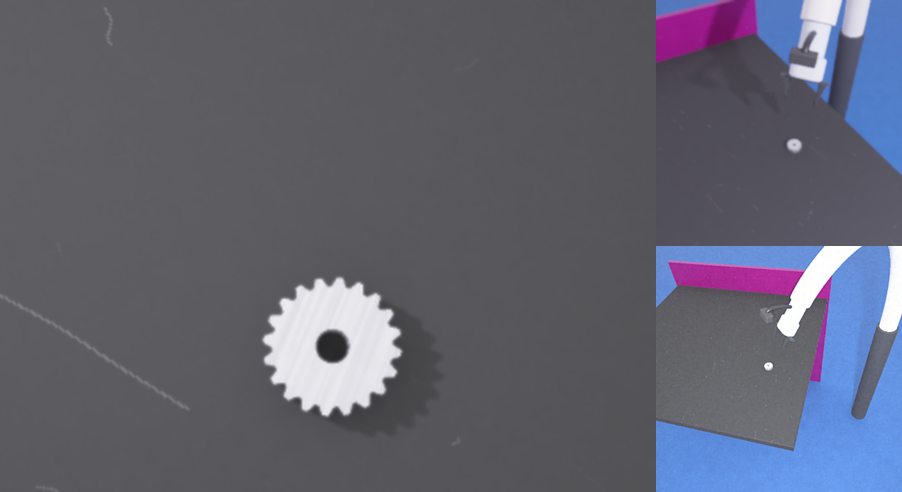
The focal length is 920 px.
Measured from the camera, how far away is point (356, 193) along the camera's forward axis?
236mm

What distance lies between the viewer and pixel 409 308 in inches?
9.13

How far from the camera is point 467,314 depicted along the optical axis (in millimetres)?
232

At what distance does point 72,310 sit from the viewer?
0.756 ft

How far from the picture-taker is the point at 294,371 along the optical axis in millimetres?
218

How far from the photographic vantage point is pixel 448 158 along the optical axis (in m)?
0.238

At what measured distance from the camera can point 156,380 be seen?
0.228m
